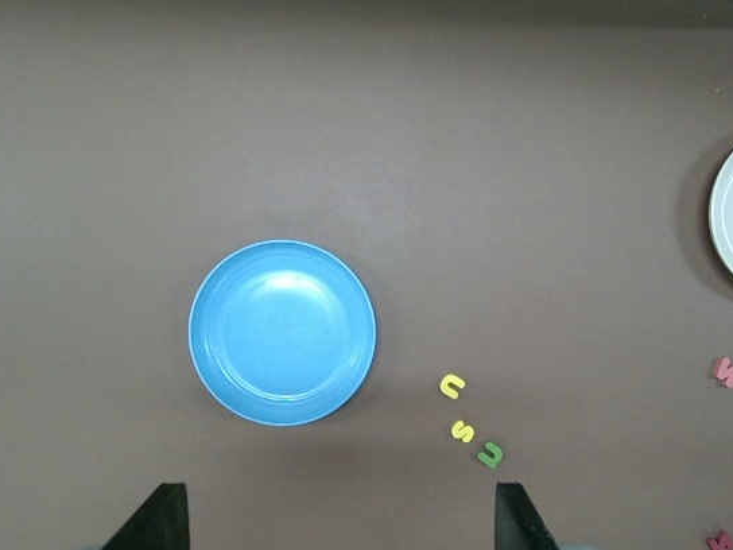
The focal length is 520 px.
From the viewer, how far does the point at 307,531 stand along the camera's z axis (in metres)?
0.575

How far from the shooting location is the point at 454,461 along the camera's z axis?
57.7cm

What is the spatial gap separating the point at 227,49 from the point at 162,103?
3.62 inches

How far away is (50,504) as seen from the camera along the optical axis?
573mm

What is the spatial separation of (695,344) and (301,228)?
0.464 metres

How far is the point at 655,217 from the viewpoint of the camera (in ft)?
1.906

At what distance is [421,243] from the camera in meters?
0.579

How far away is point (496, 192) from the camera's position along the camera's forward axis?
580mm

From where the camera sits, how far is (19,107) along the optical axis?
0.578 m

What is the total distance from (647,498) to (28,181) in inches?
30.63

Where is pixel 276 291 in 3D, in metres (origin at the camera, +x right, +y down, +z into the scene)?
(-0.098, 0.019, 0.573)

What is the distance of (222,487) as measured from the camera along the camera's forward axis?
57.5 centimetres

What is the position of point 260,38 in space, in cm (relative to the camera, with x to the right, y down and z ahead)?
(-11.6, -25.8, 58.1)

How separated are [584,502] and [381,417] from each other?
0.252 m

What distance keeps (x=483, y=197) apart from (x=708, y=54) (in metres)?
0.301

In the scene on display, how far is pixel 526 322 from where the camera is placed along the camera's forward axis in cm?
57.9

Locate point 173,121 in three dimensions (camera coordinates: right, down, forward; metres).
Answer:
(-0.211, -0.167, 0.579)

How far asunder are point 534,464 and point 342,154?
40.8 centimetres
